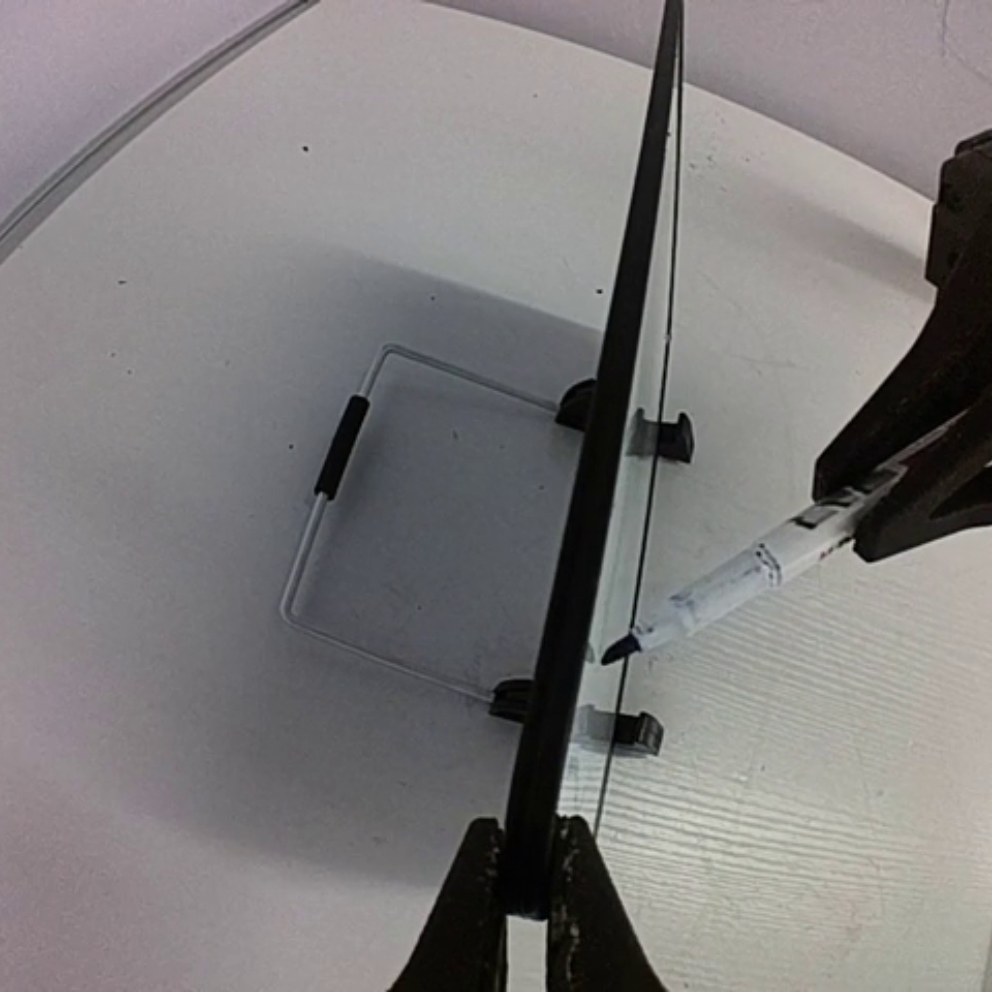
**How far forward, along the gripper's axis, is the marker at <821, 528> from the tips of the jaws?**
Looks like 1.9 inches.

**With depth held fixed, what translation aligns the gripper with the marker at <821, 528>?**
2.1 inches right and 1.0 inches up.

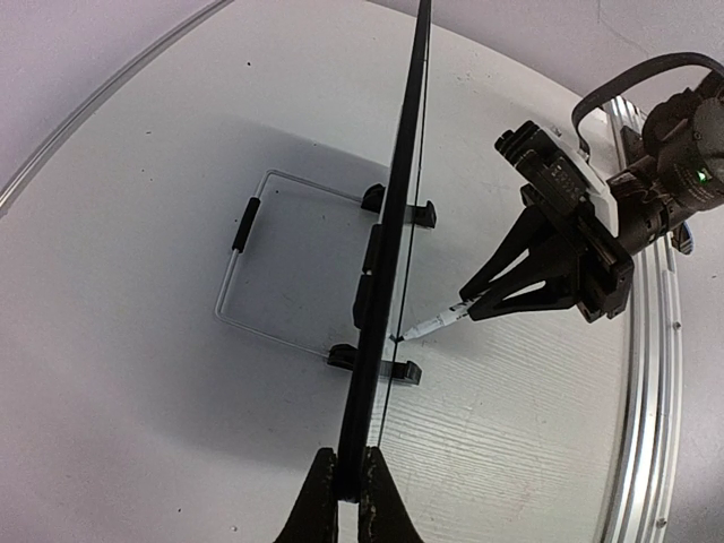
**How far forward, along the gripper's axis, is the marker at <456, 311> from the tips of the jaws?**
Looks like 6.1 inches.

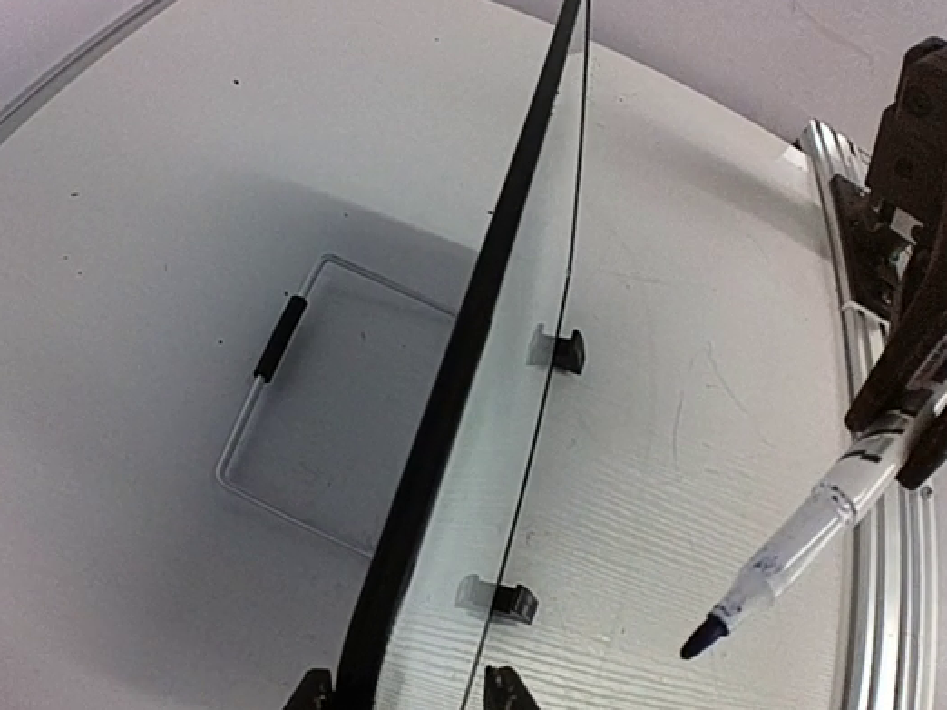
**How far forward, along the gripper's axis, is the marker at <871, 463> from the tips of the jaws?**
Looks like 0.2 inches.

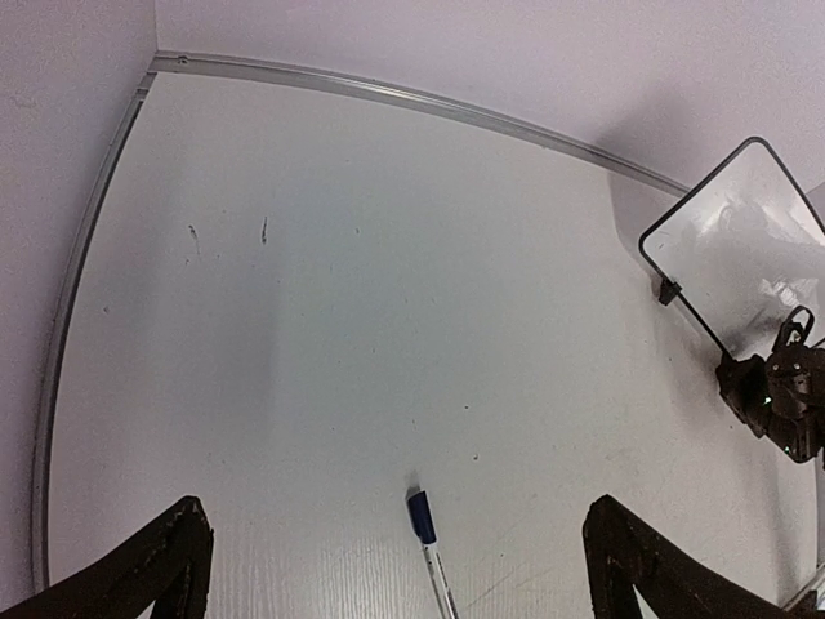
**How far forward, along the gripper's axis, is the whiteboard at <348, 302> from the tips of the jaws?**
Looks like 10.5 inches.

